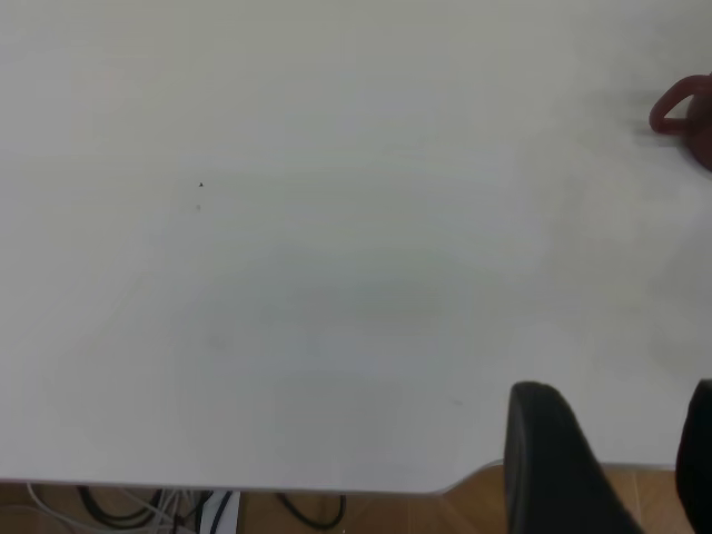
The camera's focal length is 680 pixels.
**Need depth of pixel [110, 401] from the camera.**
46 cm

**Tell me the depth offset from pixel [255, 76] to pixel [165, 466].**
-14 cm

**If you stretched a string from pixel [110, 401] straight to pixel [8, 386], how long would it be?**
7 cm

